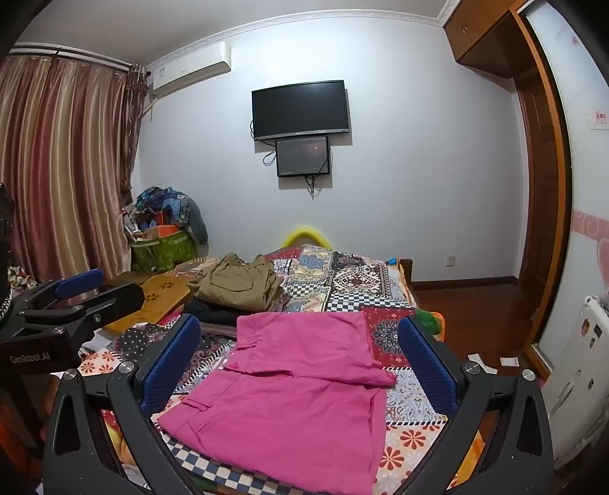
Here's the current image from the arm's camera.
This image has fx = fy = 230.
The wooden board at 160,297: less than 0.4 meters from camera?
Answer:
nope
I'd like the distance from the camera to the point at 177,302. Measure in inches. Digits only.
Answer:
35.1
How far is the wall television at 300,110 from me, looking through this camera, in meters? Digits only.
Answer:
1.539
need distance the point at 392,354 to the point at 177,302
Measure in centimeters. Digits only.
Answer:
84.5
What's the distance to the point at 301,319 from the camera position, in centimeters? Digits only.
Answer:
54.3
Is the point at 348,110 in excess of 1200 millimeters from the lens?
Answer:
yep
